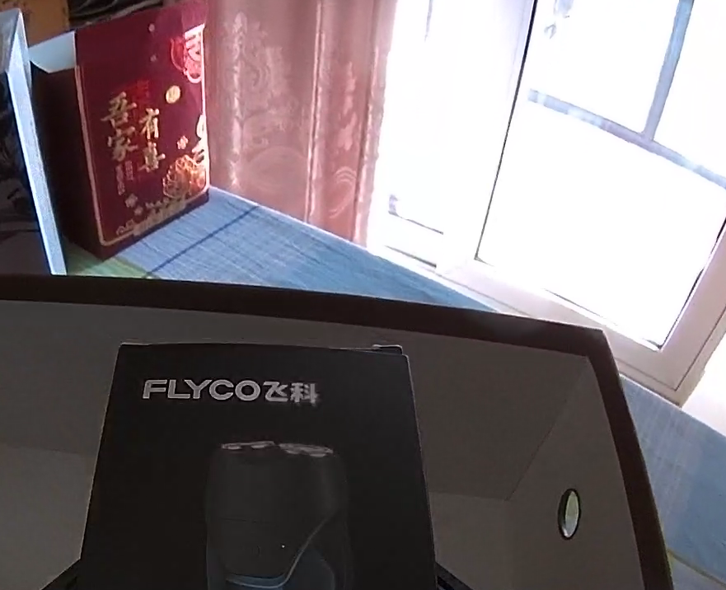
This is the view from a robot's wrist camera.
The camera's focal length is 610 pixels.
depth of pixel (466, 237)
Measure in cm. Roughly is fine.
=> 159 cm
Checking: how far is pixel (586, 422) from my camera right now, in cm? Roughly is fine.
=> 22 cm
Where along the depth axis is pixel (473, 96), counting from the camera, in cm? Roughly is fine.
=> 137 cm
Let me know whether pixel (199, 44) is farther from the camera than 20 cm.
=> yes
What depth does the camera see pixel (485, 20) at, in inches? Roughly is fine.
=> 50 in
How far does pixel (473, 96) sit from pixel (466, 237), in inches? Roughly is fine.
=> 15 in
